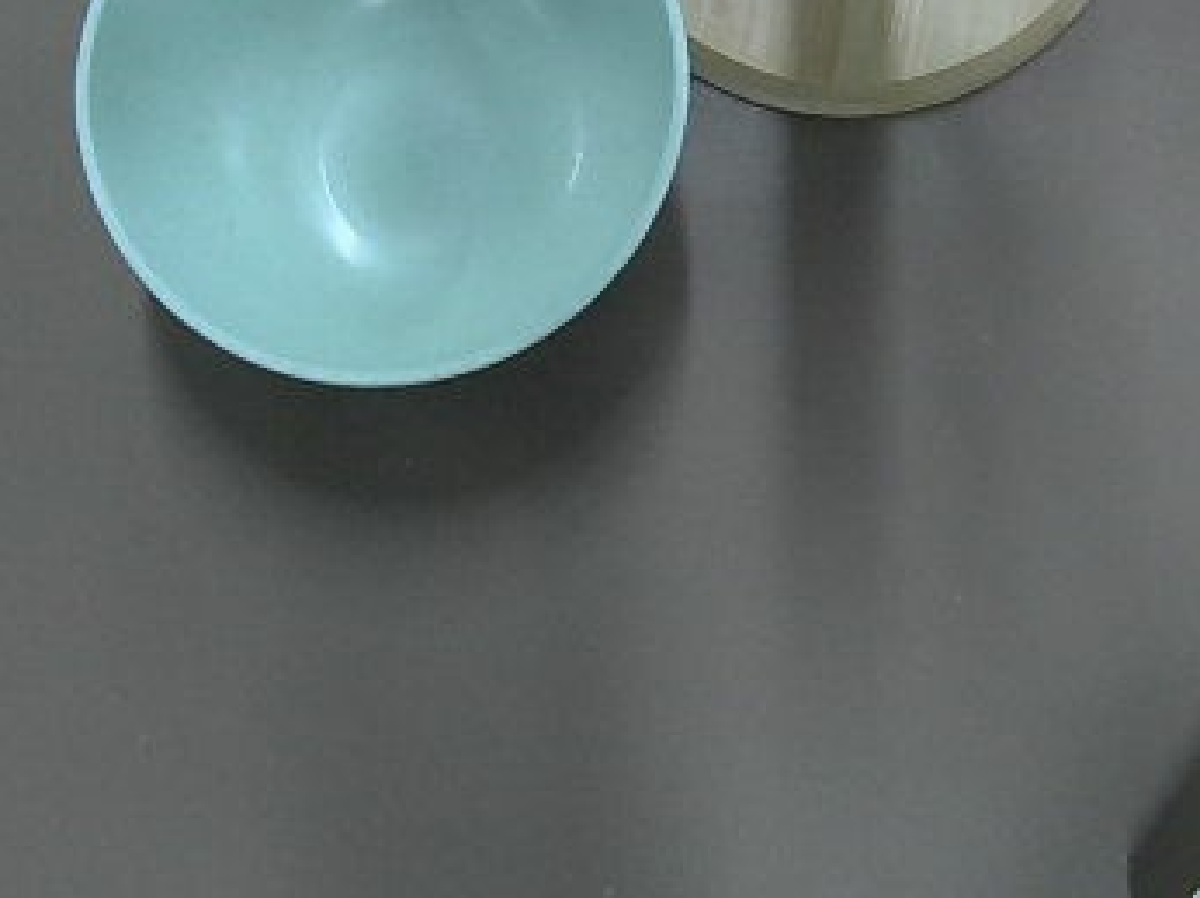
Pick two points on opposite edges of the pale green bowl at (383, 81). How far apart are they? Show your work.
Actual span: about 13.4 cm
Edges: (78, 88), (688, 88)
Span in the image = 688 - 78 = 610 px
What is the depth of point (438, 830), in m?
0.391
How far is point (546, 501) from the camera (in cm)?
39.9
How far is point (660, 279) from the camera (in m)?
0.404
